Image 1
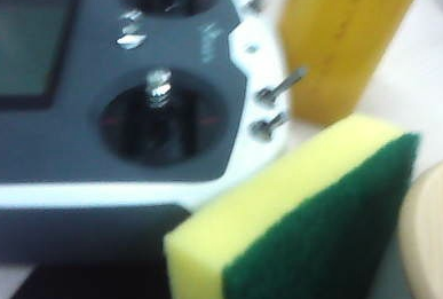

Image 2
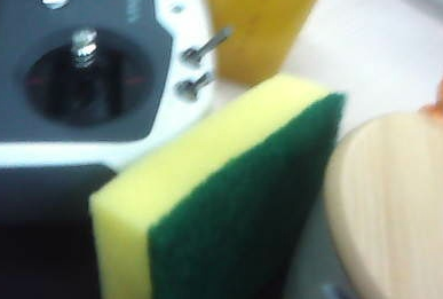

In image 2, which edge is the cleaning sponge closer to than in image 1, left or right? left
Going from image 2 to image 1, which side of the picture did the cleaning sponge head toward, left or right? right
